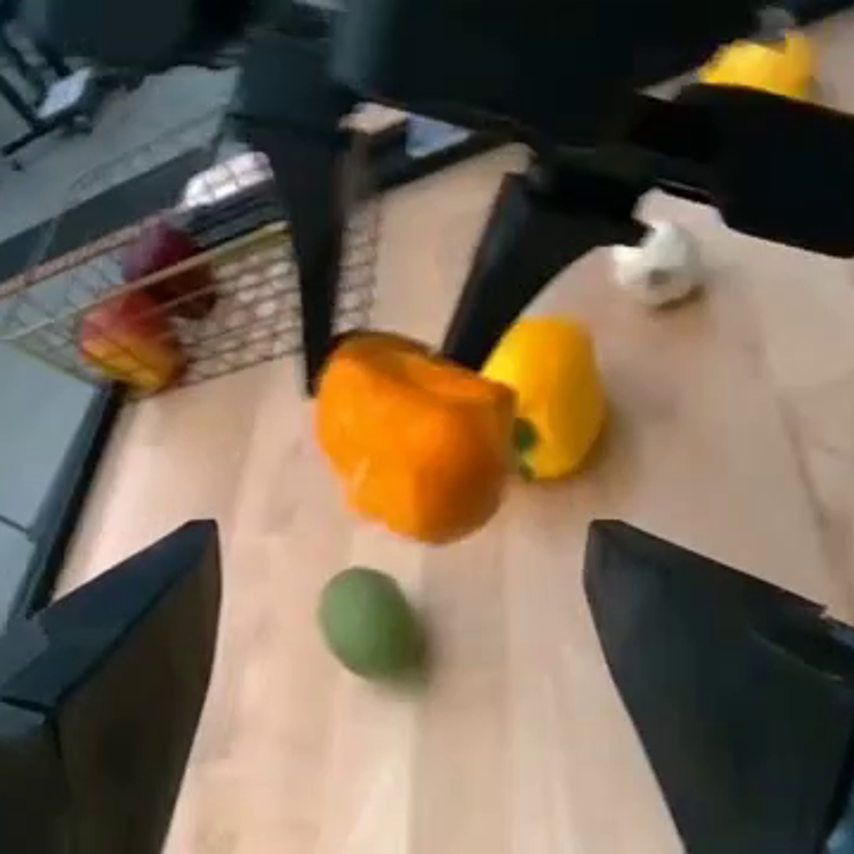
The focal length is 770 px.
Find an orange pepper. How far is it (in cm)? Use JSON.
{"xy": [406, 440], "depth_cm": 13.7}
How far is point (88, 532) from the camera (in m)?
0.59
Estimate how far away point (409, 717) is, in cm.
37.3
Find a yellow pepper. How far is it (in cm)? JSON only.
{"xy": [556, 392], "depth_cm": 36.9}
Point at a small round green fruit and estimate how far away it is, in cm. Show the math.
Location: (371, 622)
Edges: (342, 572), (394, 676)
Span in pixels = √((394 − 342)² + (676 − 572)²) = 116 px
True span ≈ 5.6 cm
Distance from the camera = focal length × true span ÷ span in pixels = 770 × 5.6 ÷ 116 = 37.2 cm
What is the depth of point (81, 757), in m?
0.06
